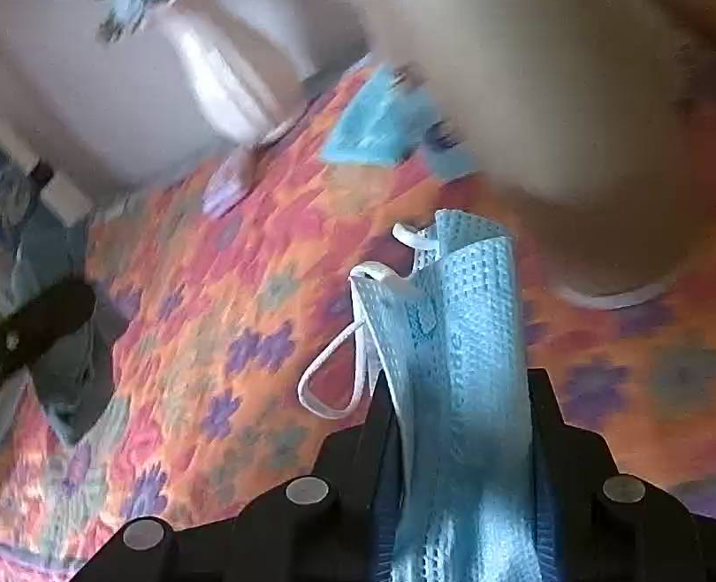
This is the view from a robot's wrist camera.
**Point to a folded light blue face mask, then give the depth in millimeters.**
(468, 327), 110 mm

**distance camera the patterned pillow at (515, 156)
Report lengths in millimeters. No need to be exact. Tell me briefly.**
No patterned pillow in view, so I can't say.

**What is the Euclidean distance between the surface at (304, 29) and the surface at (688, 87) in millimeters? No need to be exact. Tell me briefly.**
As the crow flies, the surface at (304, 29) to the surface at (688, 87) is 426 mm.

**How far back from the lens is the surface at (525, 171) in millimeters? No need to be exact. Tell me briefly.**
From where the picture was taken, the surface at (525, 171) is about 152 mm away.

